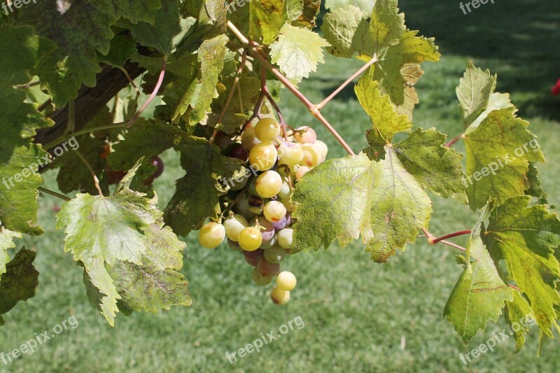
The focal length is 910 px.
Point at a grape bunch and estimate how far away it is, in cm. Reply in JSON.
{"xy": [265, 200], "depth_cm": 76.8}
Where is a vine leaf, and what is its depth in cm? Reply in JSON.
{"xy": [124, 249], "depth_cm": 66.3}
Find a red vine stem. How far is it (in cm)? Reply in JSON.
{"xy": [289, 85], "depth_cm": 69.9}
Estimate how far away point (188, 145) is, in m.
0.720
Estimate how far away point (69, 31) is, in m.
0.628
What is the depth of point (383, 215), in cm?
70.2
